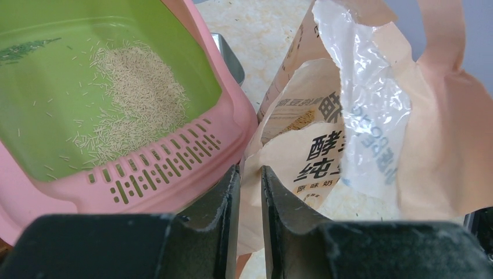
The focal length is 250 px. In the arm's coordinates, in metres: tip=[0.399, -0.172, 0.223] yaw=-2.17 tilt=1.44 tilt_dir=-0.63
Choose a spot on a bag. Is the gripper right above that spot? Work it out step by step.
Bag: pixel (415, 142)
Going straight down, the gripper lands at: (250, 172)
Error right in the picture ≈ 0.102 m
Error up in the picture ≈ 0.021 m
Picture right, in the arm's axes = (cos(yaw), sin(yaw)) = (cos(-2.17), sin(-2.17)) = (-0.564, -0.826)
Picture up, in the arm's axes = (-sin(yaw), cos(yaw)) = (0.826, -0.564)
Move = error right × picture right + error up × picture up = 0.102 × (-0.564, -0.826) + 0.021 × (0.826, -0.564) = (-0.040, -0.096) m
Target = tip + move = (0.399, -0.172) + (-0.040, -0.096) = (0.359, -0.268) m
Length of the move = √((-0.040)² + (-0.096)²) = 0.104 m
Lined up (within 0.02 m)? 0.104 ≥ 0.02, so no
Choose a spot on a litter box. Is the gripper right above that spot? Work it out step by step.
Litter box: pixel (156, 178)
Going straight down, the gripper lands at: (250, 172)
Error right in the picture ≈ -0.065 m
Error up in the picture ≈ 0.035 m (measured in the arm's xy plane; from this camera angle, the point appears below the landing spot)
Picture right, in the arm's axes = (cos(yaw), sin(yaw)) = (cos(-2.17), sin(-2.17)) = (-0.564, -0.826)
Picture up, in the arm's axes = (-sin(yaw), cos(yaw)) = (0.826, -0.564)
Move = error right × picture right + error up × picture up = -0.065 × (-0.564, -0.826) + 0.035 × (0.826, -0.564) = (0.066, 0.034) m
Target = tip + move = (0.399, -0.172) + (0.066, 0.034) = (0.465, -0.138) m
Length of the move = √(0.066² + 0.034²) = 0.074 m
Lined up (within 0.02 m)? 0.074 ≥ 0.02, so no
